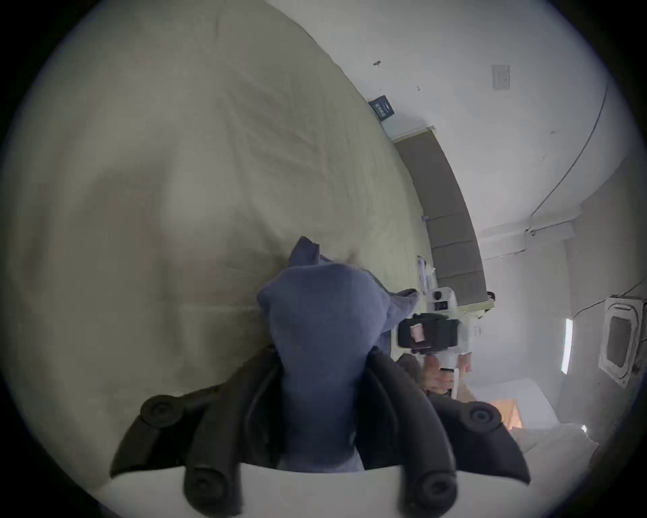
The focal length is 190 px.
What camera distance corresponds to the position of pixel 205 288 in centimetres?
8.4

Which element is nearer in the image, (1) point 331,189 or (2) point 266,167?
(2) point 266,167

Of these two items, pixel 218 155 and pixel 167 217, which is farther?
pixel 218 155

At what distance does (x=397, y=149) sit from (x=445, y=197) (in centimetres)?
46.6

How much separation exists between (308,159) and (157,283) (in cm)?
18.0

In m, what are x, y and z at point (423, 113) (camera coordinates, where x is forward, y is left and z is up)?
(0.908, -0.660, 0.973)

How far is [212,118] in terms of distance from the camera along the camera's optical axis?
95mm

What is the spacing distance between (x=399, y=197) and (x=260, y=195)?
0.604 meters

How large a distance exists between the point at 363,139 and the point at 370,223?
26.7 centimetres

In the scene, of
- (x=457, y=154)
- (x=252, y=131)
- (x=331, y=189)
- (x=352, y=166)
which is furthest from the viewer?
(x=457, y=154)

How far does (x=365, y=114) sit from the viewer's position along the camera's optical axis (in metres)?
0.568

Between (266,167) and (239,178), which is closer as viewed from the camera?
(239,178)

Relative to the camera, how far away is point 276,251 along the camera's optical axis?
0.426 feet

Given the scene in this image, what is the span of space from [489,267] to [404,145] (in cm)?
498.0

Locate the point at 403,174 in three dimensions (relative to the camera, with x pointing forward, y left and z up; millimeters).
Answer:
(850, -402, 432)

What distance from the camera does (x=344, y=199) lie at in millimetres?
238

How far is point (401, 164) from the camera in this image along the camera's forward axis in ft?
3.082

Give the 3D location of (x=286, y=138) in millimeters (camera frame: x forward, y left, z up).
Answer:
(162, 36, 120)

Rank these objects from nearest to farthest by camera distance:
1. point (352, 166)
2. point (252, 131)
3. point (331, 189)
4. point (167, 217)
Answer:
point (167, 217)
point (252, 131)
point (331, 189)
point (352, 166)

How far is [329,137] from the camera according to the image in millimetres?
246

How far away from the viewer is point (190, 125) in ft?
0.267

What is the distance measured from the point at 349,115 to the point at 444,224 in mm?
802

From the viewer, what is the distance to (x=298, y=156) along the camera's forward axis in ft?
0.567
